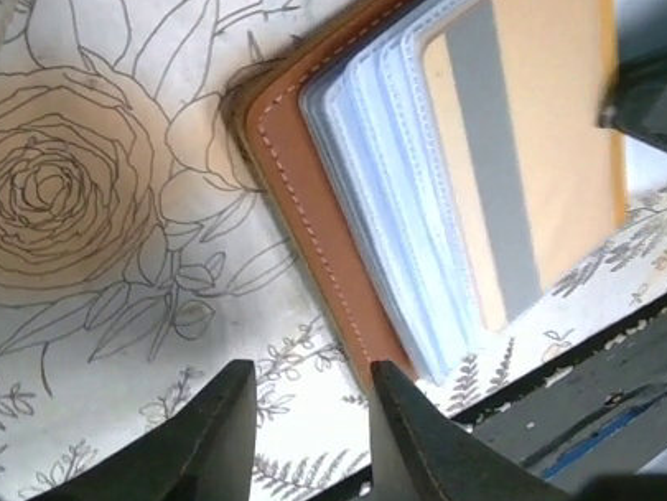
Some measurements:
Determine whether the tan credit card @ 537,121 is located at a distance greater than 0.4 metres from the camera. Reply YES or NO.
NO

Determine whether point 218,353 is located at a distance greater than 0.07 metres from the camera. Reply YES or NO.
YES

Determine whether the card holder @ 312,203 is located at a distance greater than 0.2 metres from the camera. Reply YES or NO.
NO

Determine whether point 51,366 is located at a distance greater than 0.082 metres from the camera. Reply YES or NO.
YES

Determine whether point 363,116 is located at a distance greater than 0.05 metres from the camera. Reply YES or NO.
YES

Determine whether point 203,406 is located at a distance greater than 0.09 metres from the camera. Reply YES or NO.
YES

